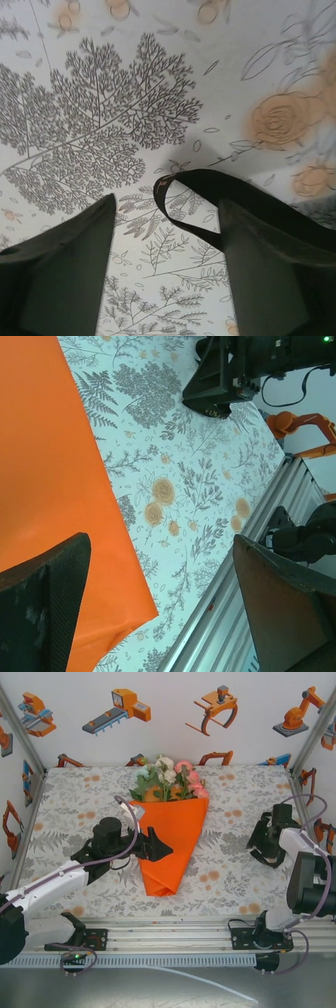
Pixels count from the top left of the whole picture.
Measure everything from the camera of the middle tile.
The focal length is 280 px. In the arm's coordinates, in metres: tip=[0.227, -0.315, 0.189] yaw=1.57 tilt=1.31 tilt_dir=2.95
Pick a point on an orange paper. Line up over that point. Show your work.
Orange paper: at (7, 455)
Spot straight below the gripper: (61, 574)
Offset right in the image ≈ -0.075 m
Offset up in the image ≈ 0.091 m
Image right, in the arm's axes = (cos(yaw), sin(yaw)) = (cos(1.57), sin(1.57)) = (0.001, 1.000)
Image up, in the arm's axes = (-sin(yaw), cos(yaw)) = (-1.000, 0.001)
Move = offset right × image right + offset up × image up = -0.075 × (0.001, 1.000) + 0.091 × (-1.000, 0.001) = (-0.091, -0.075) m
New position = tip + move = (0.227, -0.315) + (-0.091, -0.075) = (0.136, -0.390) m
Distance to move = √((-0.091)² + (-0.075)²) = 0.118 m
Lined up already (within 0.02 m)? 0.118 ≥ 0.02, so no
